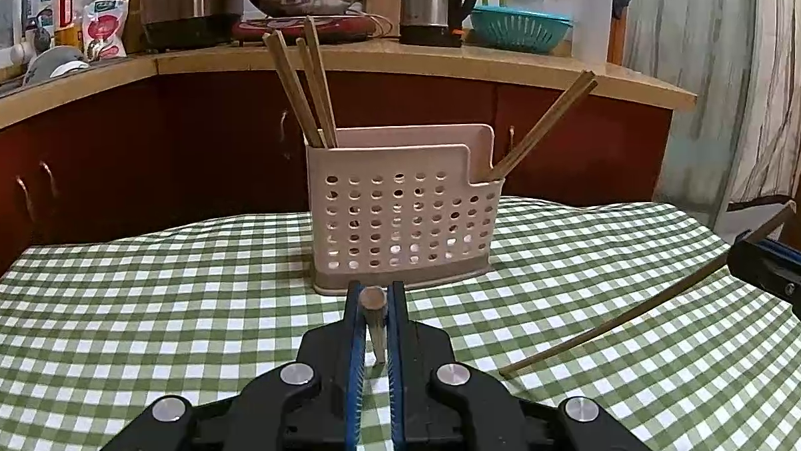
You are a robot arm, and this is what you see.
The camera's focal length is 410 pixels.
<question>The perforated white utensil basket at 396,203 narrower than 0.1 meters? Return a boolean.</question>
<answer>false</answer>
<question>If someone slid the wooden chopstick at 274,41 over to the perforated white utensil basket at 396,203, would it travel up or down in the frame?</question>
<answer>down</answer>
<question>The perforated white utensil basket at 396,203 doesn't move. Which way, right or left, does the wooden chopstick at 274,41 need to travel in the image to reach it?</question>
<answer>right</answer>
